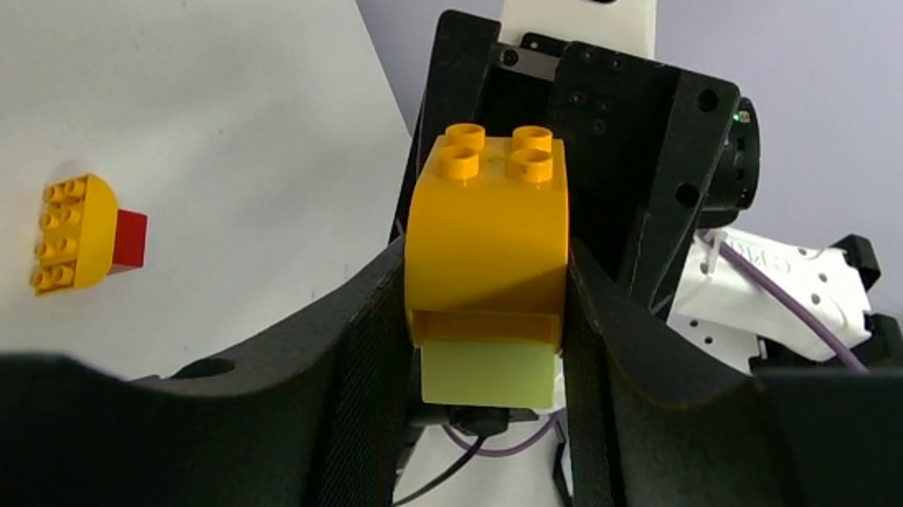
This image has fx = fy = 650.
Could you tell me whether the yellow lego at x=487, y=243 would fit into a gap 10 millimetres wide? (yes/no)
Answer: No.
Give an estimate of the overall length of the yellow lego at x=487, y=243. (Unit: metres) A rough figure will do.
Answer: Approx. 0.06 metres.
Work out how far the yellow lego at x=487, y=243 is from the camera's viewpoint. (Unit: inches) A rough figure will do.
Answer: Approx. 5 inches.
